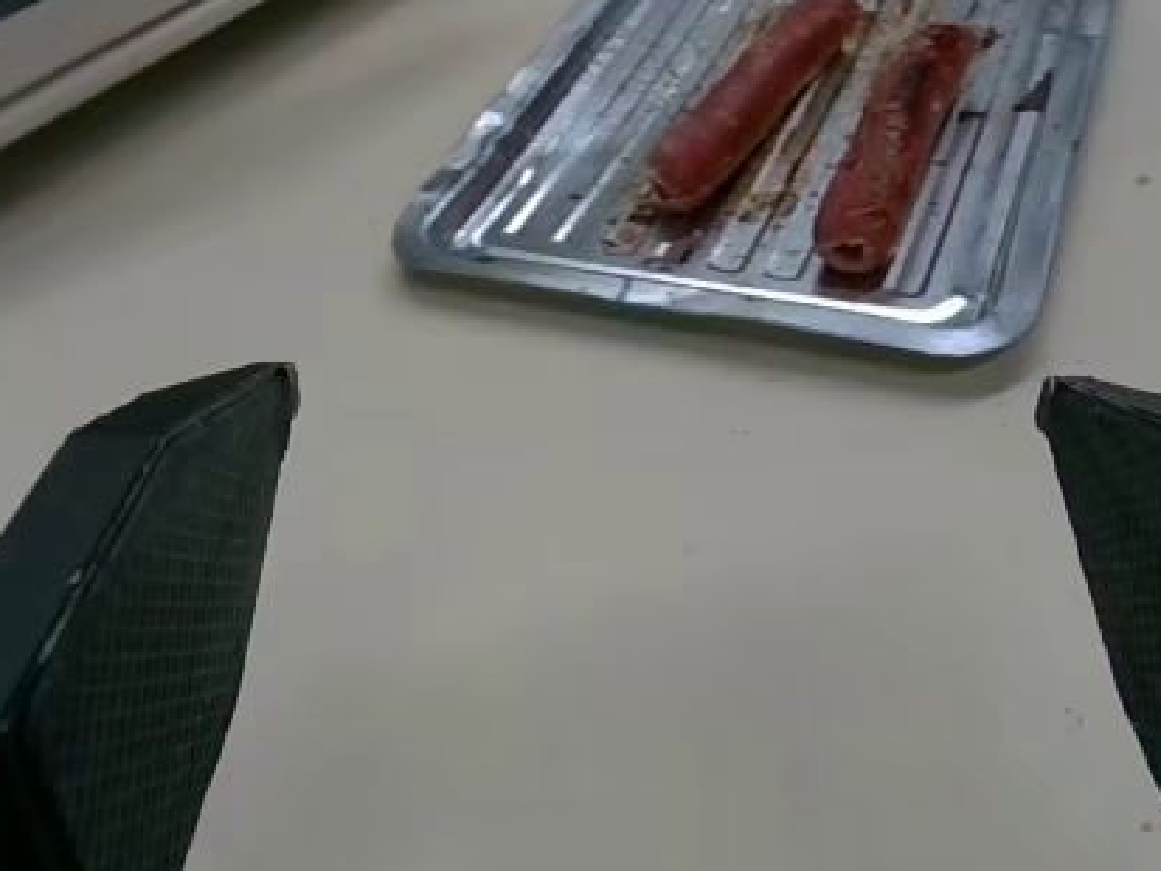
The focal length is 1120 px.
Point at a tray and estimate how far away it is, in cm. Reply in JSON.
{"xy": [1019, 167], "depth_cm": 24.1}
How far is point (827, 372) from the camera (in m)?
0.21
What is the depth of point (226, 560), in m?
0.09
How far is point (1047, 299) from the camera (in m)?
0.21
